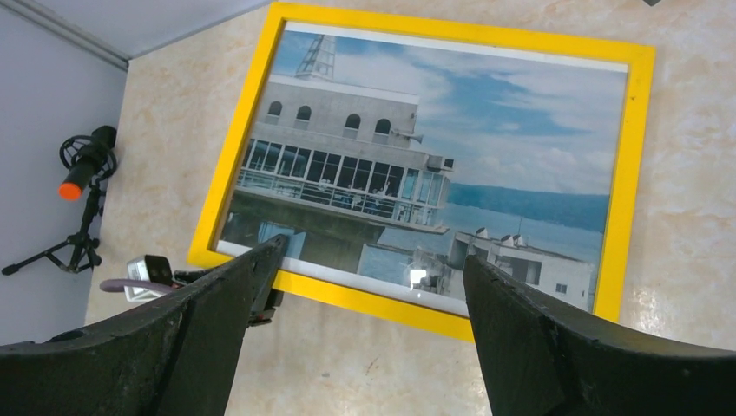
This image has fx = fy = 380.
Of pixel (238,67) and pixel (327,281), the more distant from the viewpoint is pixel (238,67).
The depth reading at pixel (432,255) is 15 in.
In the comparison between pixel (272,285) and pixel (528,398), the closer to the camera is pixel (528,398).
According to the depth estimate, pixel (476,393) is 16 in from the camera.
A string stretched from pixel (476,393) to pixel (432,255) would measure 6 in.
